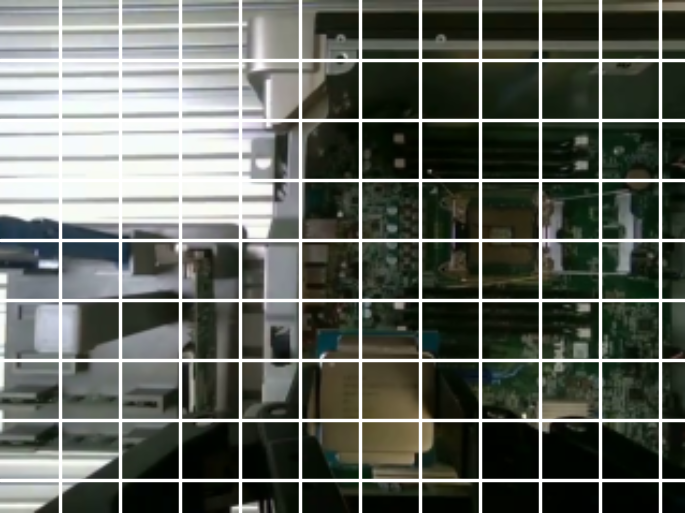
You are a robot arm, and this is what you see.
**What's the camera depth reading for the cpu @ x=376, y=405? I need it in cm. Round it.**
13

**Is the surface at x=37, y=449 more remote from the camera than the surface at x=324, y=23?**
yes

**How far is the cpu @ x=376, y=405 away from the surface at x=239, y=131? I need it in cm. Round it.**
32

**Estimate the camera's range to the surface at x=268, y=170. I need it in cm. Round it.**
23

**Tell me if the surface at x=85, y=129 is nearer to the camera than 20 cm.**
no

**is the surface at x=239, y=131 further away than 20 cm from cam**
yes

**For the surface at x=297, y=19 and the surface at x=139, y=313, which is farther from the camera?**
surface at x=139, y=313

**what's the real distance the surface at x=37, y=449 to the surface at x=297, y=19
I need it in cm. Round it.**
39

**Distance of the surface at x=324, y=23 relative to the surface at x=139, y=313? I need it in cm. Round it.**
24

